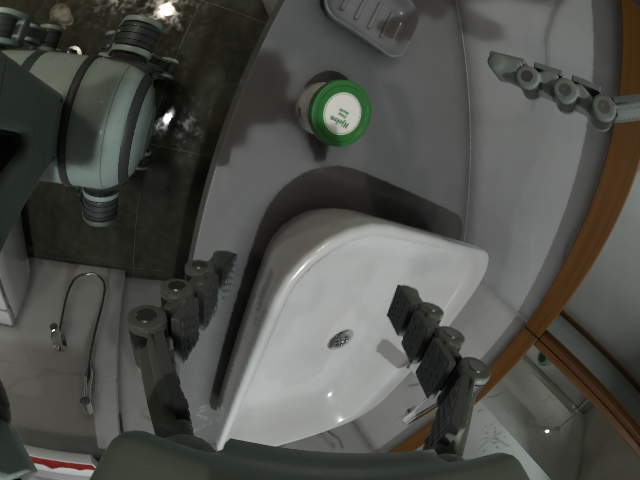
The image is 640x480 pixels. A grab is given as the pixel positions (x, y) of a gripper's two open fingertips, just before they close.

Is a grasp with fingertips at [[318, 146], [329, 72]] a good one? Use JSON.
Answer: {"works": true}

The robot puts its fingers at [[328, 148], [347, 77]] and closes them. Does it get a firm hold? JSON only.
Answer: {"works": true}

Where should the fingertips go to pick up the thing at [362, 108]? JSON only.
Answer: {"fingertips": [[317, 148], [337, 71]]}

